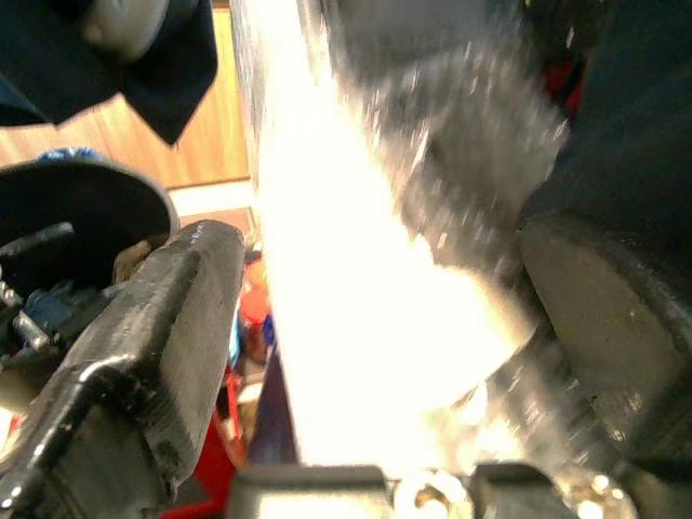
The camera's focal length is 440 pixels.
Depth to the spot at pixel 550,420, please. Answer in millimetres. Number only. 94
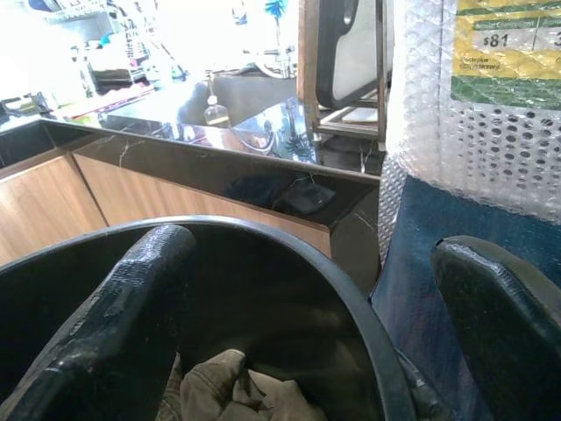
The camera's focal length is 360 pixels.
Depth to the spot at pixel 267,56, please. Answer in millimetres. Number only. 1068
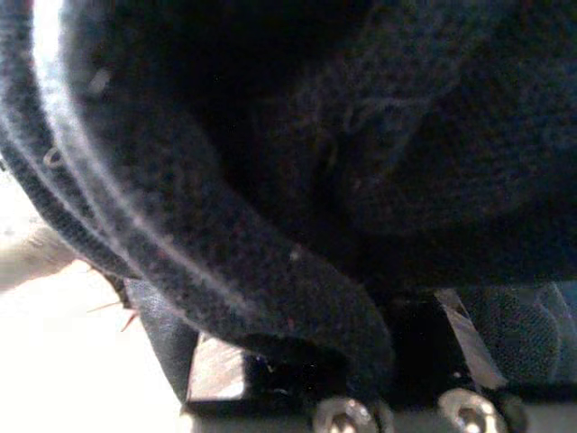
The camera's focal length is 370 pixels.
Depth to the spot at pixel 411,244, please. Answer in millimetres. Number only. 57
